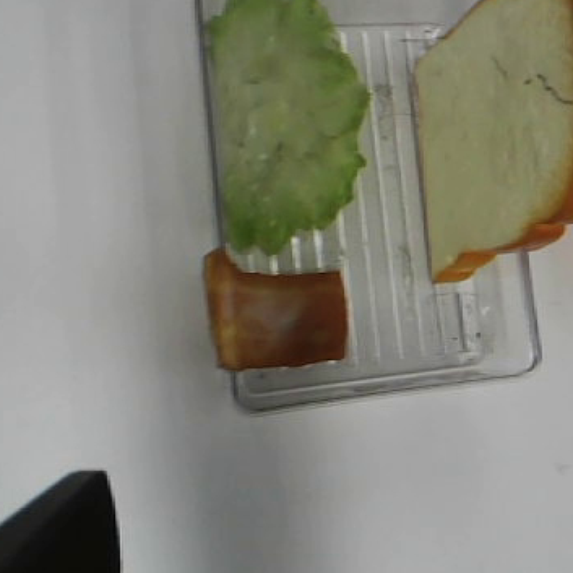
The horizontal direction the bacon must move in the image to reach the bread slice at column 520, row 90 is right.
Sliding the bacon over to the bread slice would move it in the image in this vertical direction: up.
